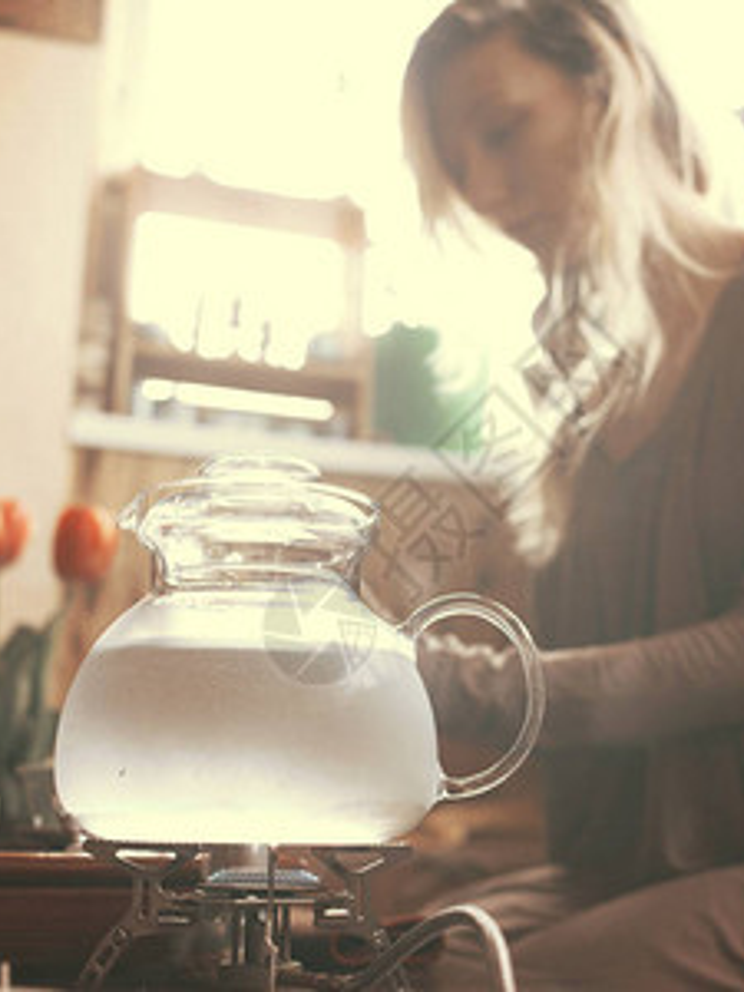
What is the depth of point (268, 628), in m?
0.603
